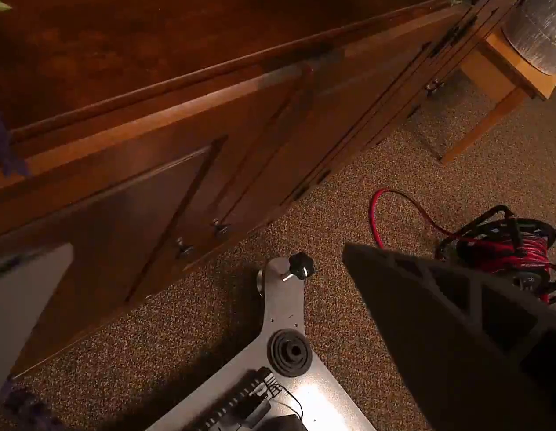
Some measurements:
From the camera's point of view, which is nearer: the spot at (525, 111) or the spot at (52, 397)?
spot at (52, 397)
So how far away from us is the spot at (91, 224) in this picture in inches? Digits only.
12.5
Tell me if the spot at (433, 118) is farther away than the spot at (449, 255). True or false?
True
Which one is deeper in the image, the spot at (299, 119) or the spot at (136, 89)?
spot at (299, 119)
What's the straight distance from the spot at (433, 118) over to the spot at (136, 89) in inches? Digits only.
69.6
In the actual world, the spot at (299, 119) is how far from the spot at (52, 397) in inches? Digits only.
27.9
